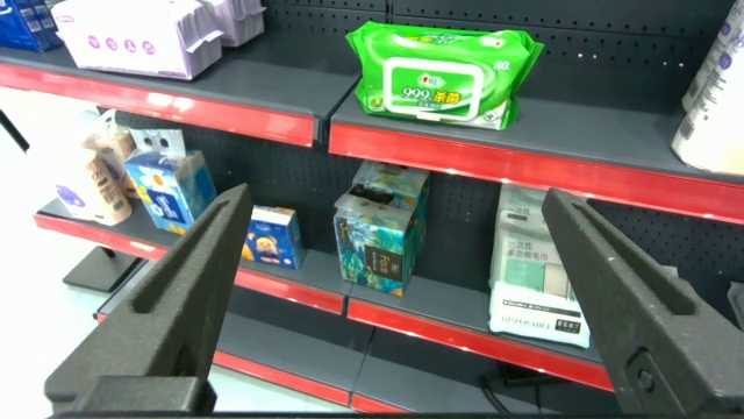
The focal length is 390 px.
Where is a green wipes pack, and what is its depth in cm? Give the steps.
Location: (444, 72)
Opposite edges: (362, 72), (523, 80)
Size in the image = sqrt((523 - 362)**2 + (80 - 72)**2) = 161 px
True size ~ 18.4 cm
Distance from the camera = focal length * true size / size in the image = 390 * 18.4 / 161 = 44.6 cm
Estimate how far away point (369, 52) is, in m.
0.442
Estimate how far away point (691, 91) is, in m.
0.504
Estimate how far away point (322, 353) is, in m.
1.025
